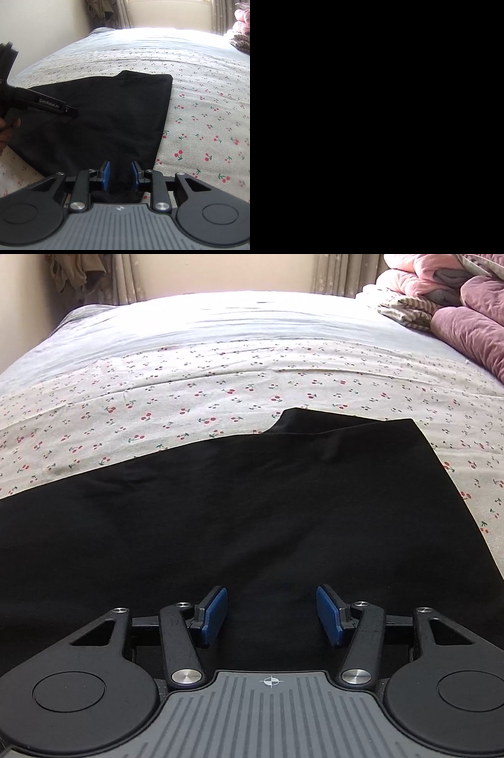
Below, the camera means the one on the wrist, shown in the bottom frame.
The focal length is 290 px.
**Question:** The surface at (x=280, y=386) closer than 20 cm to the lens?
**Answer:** No

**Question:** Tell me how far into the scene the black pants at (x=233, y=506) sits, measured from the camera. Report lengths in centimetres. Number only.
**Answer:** 20.1

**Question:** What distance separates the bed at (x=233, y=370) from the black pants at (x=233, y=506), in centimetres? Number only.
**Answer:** 26.6

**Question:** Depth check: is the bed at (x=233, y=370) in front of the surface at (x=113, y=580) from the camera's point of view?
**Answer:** No

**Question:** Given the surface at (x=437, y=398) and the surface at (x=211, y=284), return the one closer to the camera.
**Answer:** surface at (x=437, y=398)

